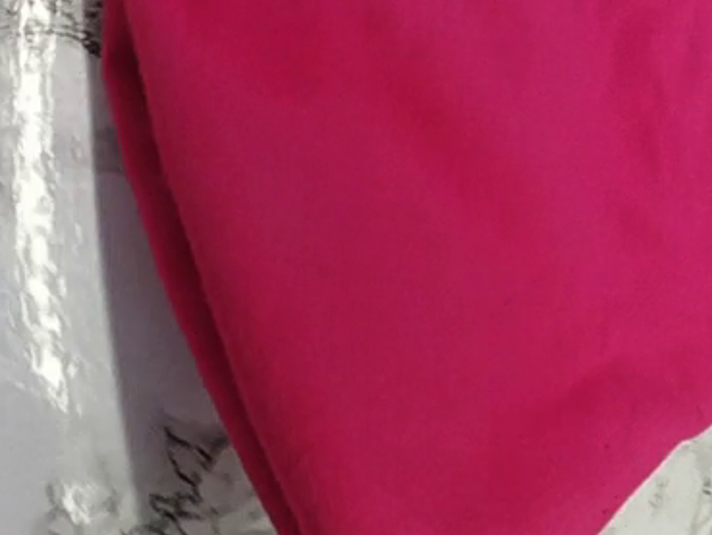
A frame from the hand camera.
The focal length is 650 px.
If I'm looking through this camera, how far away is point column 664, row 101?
roughly 8.1 inches

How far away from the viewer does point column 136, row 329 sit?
roughly 4.3 inches

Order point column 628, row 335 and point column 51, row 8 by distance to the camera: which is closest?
point column 51, row 8

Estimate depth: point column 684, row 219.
roughly 8.3 inches

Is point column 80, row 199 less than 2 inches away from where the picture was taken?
no

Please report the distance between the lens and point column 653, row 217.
roughly 7.9 inches

